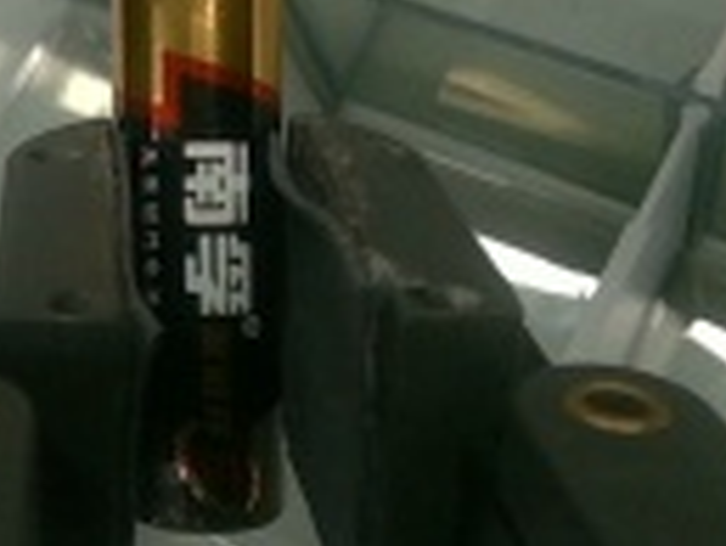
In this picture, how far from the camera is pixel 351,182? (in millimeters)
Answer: Roughly 92 millimeters
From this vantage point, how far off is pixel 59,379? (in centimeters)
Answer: Roughly 7.3 centimeters
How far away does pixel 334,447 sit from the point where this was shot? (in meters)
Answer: Roughly 0.084 meters
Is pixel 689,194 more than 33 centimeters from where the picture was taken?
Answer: No
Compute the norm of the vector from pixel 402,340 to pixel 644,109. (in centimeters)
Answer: Roughly 5.9 centimeters
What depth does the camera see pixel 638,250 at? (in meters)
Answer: Roughly 0.120 meters
